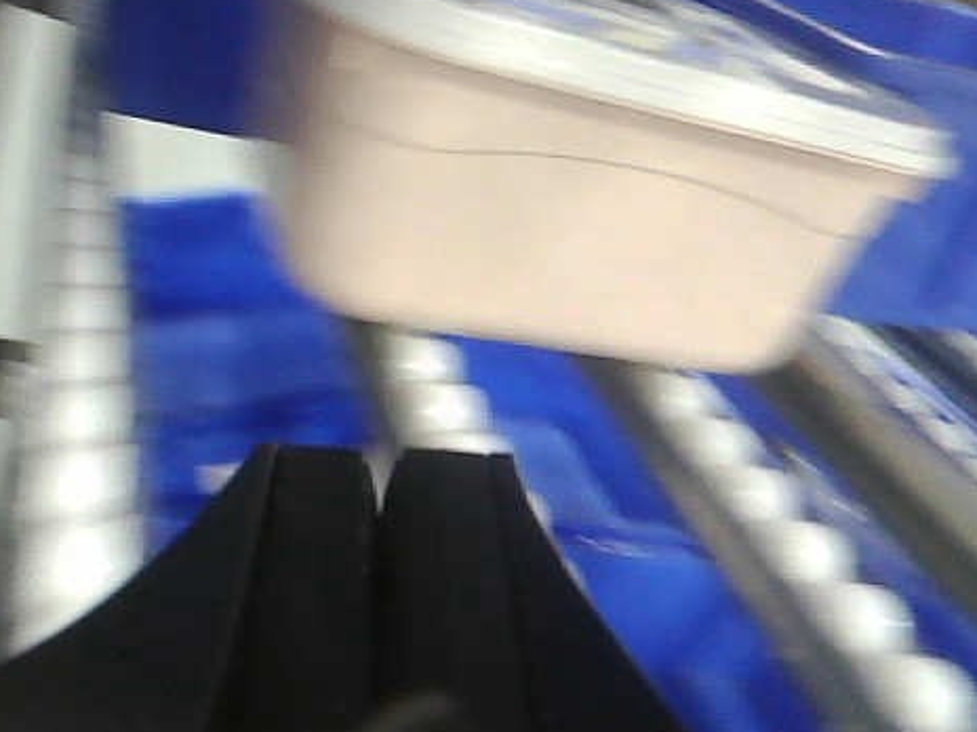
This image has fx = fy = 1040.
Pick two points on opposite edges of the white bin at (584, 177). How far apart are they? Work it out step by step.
True span ≈ 28.4 cm
Opposite edges: (269, 82), (852, 258)
Span in the image = √((852 - 269)² + (258 - 82)²) = 609 px
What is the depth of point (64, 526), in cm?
34.7
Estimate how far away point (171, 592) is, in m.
0.087
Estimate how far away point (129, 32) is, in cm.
60.2
